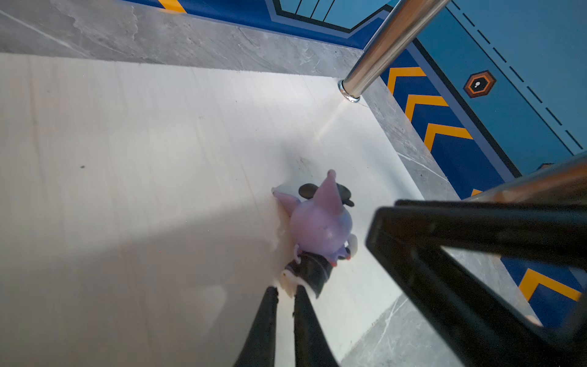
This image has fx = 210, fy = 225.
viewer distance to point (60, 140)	10 cm.
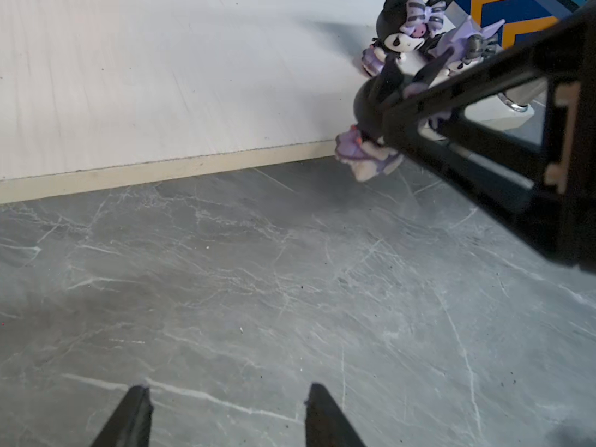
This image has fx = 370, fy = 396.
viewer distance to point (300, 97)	24 cm.
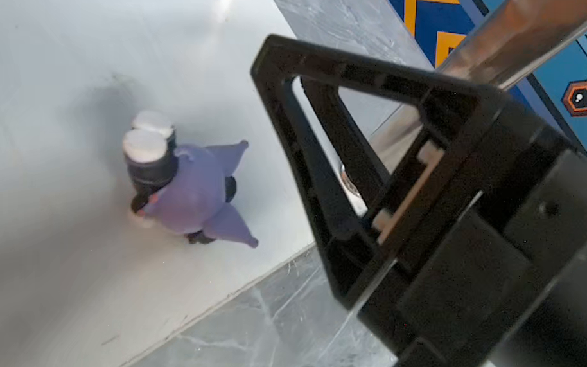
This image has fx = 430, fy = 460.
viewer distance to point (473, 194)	9 cm.
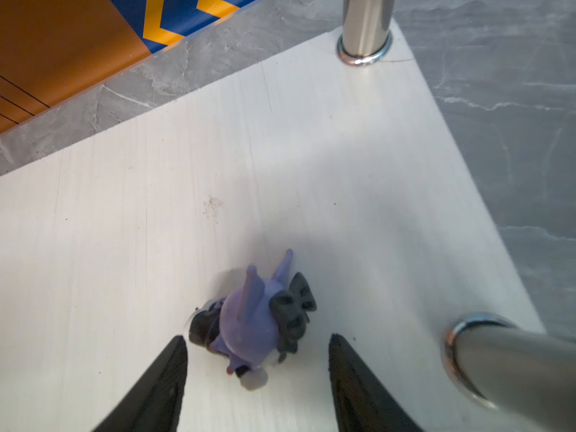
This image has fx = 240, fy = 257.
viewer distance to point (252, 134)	15 cm.
